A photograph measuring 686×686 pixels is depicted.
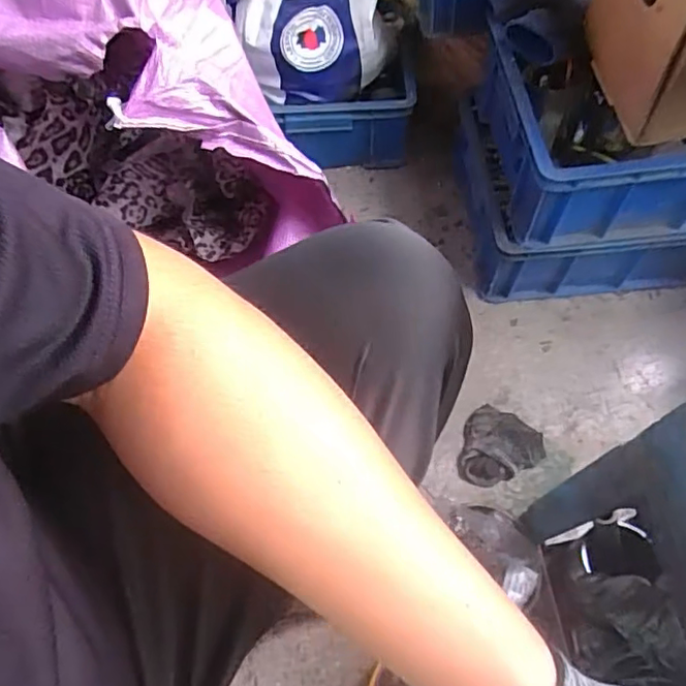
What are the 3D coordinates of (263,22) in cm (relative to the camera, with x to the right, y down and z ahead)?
(-11.0, -44.6, 77.7)

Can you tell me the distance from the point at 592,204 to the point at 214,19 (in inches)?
18.79

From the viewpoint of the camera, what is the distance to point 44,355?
24.3cm

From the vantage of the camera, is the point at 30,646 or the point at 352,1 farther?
the point at 352,1

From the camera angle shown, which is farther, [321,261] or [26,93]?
[26,93]

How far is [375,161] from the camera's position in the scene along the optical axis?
0.976 metres

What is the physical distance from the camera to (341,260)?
36.4 cm

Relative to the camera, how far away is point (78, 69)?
0.507 meters

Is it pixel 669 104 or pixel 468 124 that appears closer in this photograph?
pixel 669 104

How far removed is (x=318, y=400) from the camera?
290 mm

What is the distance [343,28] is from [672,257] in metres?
0.547

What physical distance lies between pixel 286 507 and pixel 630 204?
0.596m

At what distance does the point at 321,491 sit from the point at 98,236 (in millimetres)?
149

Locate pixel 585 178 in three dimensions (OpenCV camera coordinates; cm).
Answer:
(25.7, -17.8, 62.5)

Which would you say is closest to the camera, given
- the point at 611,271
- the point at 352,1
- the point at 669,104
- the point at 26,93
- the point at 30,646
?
the point at 30,646

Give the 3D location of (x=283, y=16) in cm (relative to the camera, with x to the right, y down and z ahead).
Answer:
(-8.3, -45.9, 78.3)

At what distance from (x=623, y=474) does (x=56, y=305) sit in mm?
416

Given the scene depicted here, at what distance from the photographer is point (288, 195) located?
76.1 cm

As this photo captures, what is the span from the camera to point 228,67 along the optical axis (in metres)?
0.640

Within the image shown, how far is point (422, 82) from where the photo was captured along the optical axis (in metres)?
0.964

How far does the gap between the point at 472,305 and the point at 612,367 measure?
202 millimetres

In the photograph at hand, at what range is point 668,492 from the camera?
0.405m

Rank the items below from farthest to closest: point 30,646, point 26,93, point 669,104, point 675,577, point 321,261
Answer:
1. point 26,93
2. point 669,104
3. point 675,577
4. point 321,261
5. point 30,646
